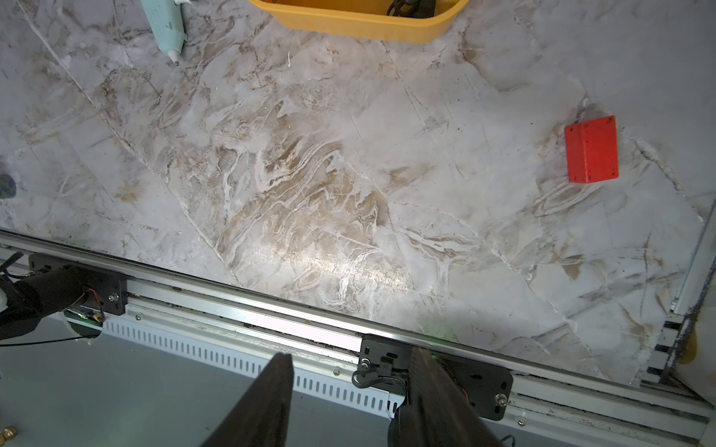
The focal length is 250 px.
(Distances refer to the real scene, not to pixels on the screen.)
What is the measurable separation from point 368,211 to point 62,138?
51.4 cm

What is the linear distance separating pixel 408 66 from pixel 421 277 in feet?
0.799

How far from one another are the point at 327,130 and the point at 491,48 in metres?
0.204

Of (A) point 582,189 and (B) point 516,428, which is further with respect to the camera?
(B) point 516,428

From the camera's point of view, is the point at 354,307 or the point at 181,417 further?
the point at 181,417

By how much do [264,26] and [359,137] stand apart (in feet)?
0.589

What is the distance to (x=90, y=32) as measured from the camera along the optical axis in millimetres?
368

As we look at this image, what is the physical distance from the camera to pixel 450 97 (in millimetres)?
292

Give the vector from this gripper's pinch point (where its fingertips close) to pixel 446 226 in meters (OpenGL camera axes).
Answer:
(0.118, 0.046, -0.221)

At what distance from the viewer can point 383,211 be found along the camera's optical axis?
0.328m

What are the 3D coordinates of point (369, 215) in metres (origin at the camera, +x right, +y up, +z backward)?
(0.022, 0.008, -0.333)

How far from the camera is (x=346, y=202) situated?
336mm

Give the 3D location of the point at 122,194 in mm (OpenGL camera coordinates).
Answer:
(-370, 42, -402)

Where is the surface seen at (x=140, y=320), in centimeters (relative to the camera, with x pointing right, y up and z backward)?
(-36.6, -15.8, -43.1)

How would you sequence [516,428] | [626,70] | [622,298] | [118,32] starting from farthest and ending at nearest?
[118,32] > [516,428] > [622,298] > [626,70]

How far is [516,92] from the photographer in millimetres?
279

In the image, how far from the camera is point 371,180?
325 millimetres

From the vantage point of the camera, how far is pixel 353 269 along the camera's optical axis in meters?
0.349

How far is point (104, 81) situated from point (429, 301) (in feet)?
1.841

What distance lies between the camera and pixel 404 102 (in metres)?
0.302

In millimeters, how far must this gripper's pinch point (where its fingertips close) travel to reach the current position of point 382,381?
306

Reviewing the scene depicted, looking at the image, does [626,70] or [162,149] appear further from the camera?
[162,149]

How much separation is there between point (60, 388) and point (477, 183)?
84.9 cm

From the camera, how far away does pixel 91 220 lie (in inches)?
16.68

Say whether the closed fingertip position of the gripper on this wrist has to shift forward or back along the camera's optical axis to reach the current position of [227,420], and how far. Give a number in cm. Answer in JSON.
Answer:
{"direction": "back", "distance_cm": 3.1}

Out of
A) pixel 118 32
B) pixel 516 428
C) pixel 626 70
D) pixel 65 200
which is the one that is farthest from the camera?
pixel 65 200

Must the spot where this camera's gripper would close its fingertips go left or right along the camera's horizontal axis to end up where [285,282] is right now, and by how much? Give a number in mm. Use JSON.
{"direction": "left", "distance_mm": 101}
